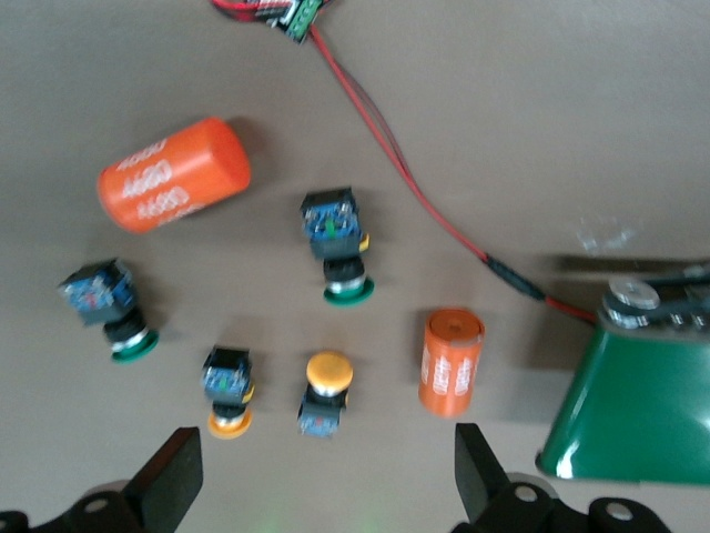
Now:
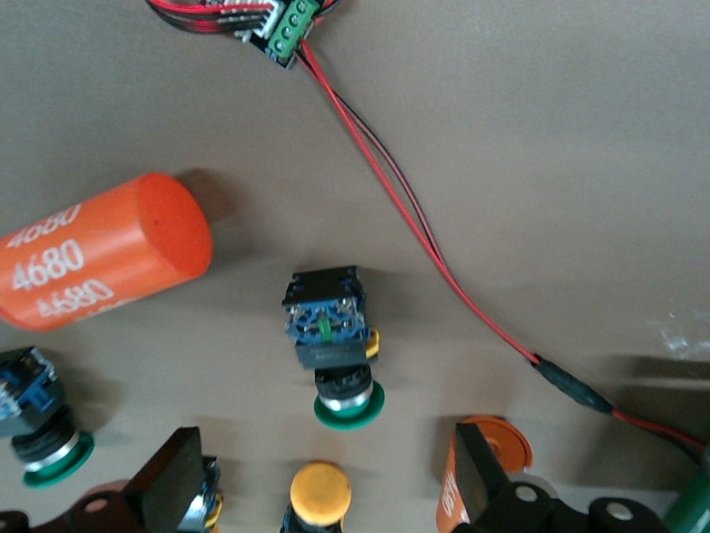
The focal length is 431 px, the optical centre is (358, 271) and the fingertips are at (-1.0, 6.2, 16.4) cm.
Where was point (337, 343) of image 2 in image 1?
[339, 239]
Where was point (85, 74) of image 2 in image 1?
[165, 52]
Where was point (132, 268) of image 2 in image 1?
[202, 179]
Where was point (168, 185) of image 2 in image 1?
[222, 127]
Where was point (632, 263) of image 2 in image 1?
[549, 180]
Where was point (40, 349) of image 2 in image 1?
[122, 259]
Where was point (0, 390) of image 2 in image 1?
[100, 284]
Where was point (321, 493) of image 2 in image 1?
[330, 369]
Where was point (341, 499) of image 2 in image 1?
[345, 372]
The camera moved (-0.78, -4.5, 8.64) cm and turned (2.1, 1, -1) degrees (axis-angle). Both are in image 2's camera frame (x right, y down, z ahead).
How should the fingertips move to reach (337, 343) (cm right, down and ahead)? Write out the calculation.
Match in image 1: (339, 239)
Lens distortion: small
Corrected for the turn = (339, 239) rotated by (-2.1, -1, 1) degrees = (332, 254)
Shift in y = 254 − 343 = -89 px
Pixels from centre = 254 − 271 = -17 px
Depth = (focal length × move down − pixels from centre × move ahead) ÷ shift = (431 × (-4.5) − (-17) × 8.64) ÷ (-89) = (-1939.5 − (-146.88)) ÷ (-89) = -1792.62 ÷ (-89) = 20.1 cm
Right of the camera = (x − centre x) × depth ÷ focal length = (337 − 358) × 20.1 ÷ 431 = -1.0 cm
Down from the camera = (y − centre y) × depth ÷ focal length = (343 − 271) × 20.1 ÷ 431 = 3.4 cm
Offset = (right, down, depth) − fingertips = (-1.0, 3.4, 20.1) − (-1.0, 6.2, 16.4) = (0.0, -2.8, 3.7) cm
Is that point where the fingertips would close? no
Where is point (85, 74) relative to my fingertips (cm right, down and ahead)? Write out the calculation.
Match in image 1: (165, 52)
Lens distortion: small
Corrected for the turn = (165, 52) rotated by (-2.1, -1, 1) degrees = (163, 67)
Shift in x = 163 − 85 = 78 px
Pixels from centre = 163 − 358 = -195 px
Depth = (focal length × move right − pixels from centre × move ahead) ÷ shift = (431 × (-0.78) − (-195) × 8.64) ÷ 78 = (-336.18 − (-1684.8)) ÷ 78 = 1348.62 ÷ 78 = 17.3 cm
Right of the camera = (x − centre x) × depth ÷ focal length = (85 − 358) × 17.3 ÷ 431 = -11.0 cm
Down from the camera = (y − centre y) × depth ÷ focal length = (74 − 271) × 17.3 ÷ 431 = -7.9 cm
Offset = (right, down, depth) − fingertips = (-11.0, -7.9, 17.3) − (-1.0, 6.2, 16.4) = (-10.0, -14.1, 0.9) cm
Is that point where the fingertips would close? no
